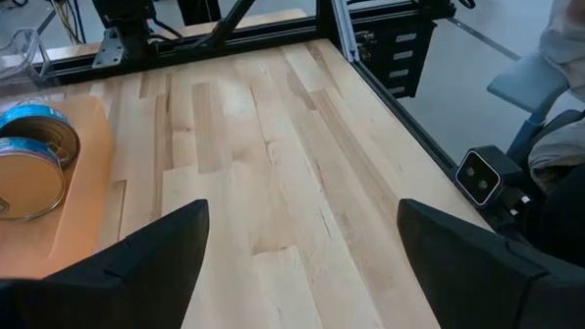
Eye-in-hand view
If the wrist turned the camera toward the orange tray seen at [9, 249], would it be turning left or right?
left
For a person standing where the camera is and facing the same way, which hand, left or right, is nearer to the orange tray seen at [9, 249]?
left
